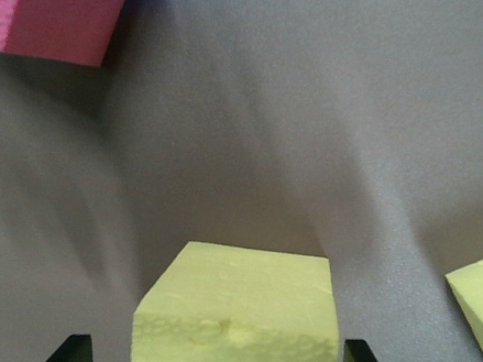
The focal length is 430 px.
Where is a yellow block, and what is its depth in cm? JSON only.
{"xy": [235, 331], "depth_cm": 11.7}
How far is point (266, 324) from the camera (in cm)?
11.9
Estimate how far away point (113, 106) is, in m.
0.173
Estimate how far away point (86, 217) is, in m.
0.184
